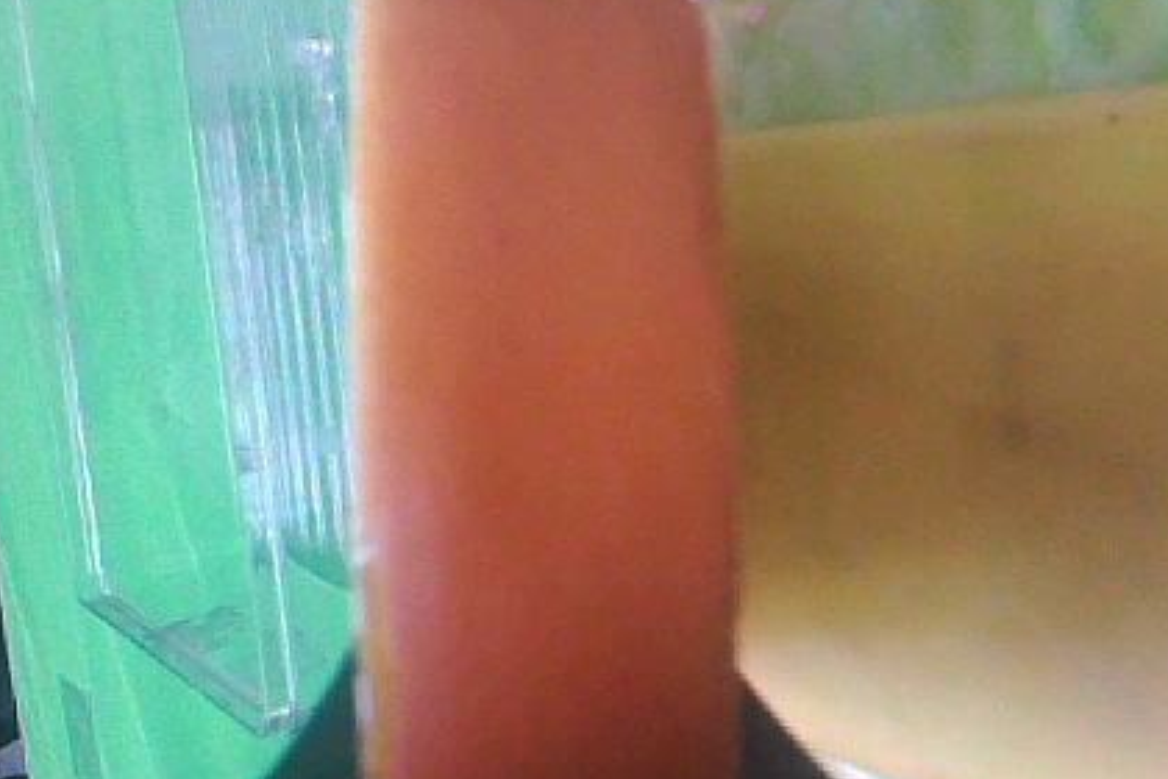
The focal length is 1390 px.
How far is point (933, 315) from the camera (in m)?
0.154
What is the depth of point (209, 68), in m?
0.381
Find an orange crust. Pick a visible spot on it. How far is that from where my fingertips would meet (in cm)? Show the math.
Where the fingertips would meet: pixel (502, 719), depth ~ 12.0 cm
Orange crust: pixel (540, 435), depth ~ 7.2 cm
Ahead = object depth - fingertip depth = 7.2 - 12.0 = -4.8 cm
Right of the fingertips ~ 0.2 cm
Down from the fingertips ~ -2.7 cm
Total distance = sqrt(ahead**2 + right**2 + down**2) = sqrt((-4.8)**2 + 0.2**2 + (-2.7)**2) = 5.5 cm
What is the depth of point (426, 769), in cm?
7.2
